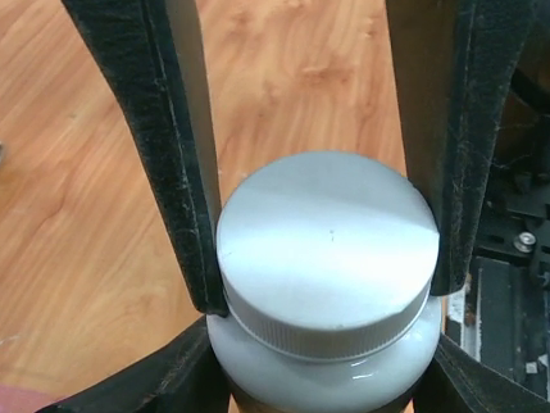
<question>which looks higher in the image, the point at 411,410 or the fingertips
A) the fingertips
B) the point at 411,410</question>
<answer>A) the fingertips</answer>
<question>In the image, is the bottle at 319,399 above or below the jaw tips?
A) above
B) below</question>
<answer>B) below</answer>
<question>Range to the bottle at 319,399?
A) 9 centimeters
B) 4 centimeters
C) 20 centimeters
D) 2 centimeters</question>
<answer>A) 9 centimeters</answer>
